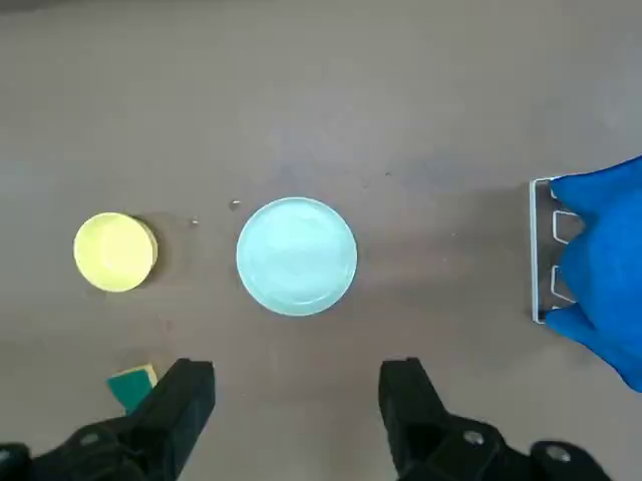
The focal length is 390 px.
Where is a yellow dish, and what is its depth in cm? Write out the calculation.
Position in the image: (114, 246)
Edges: (96, 286), (130, 217)
Size in the image = sqrt((130 - 96)^2 + (286 - 217)^2) = 77 px
Actual size: about 11.6 cm
Depth = focal length * actual size / size in the image = 390 * 11.6 / 77 = 58.8 cm
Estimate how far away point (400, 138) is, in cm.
58.3
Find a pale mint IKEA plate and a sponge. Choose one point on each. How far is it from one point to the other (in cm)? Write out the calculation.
Pale mint IKEA plate: pixel (297, 246), depth: about 60.5 cm
Sponge: pixel (130, 385), depth: about 62.1 cm
Offset in the image plane: about 35.2 cm
Depth offset = 62.1 - 60.5 = 1.6 cm
Total distance = sqrt(offset in the image plane^2 + depth offset^2) = sqrt(35.2^2 + 1.6^2) = 35.2 cm
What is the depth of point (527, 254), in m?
0.604
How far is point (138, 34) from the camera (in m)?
0.569
